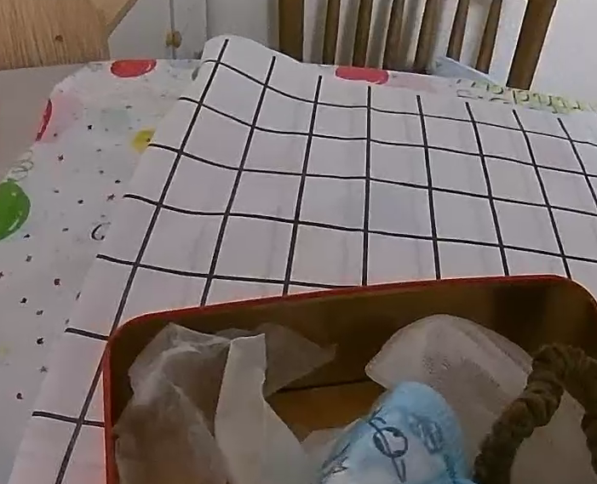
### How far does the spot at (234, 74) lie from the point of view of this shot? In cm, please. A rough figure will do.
about 45 cm

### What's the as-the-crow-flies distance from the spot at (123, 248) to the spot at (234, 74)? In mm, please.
about 178 mm

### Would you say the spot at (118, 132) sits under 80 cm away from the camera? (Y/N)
Y

